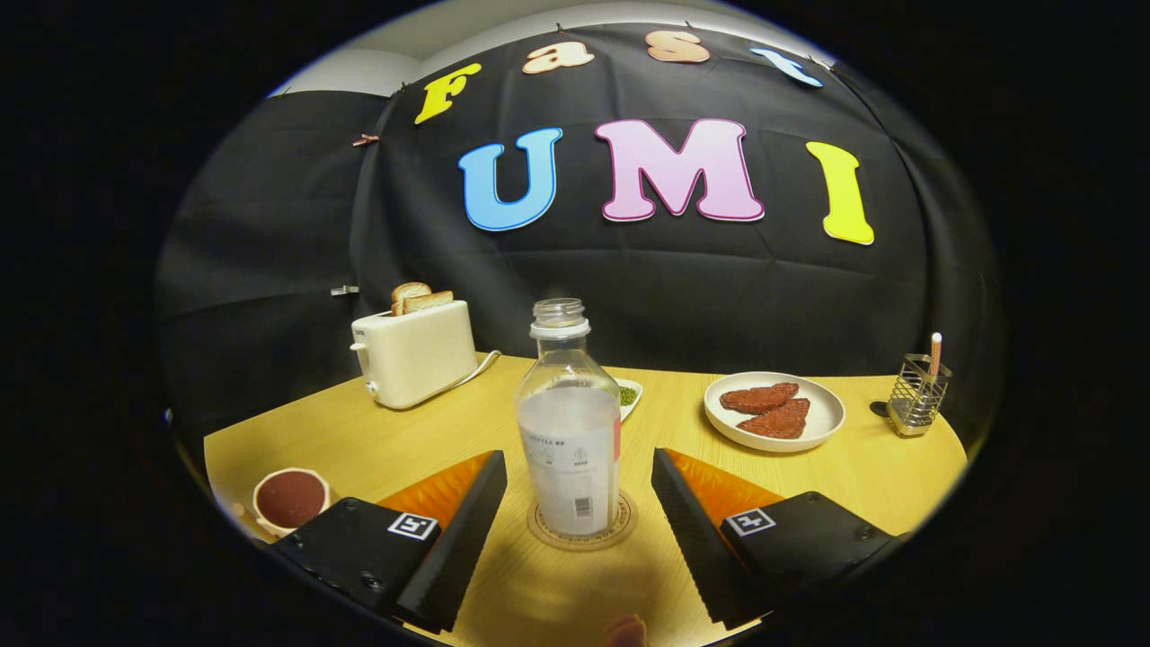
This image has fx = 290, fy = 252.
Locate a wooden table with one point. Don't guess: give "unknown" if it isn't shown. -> [386, 449]
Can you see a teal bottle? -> no
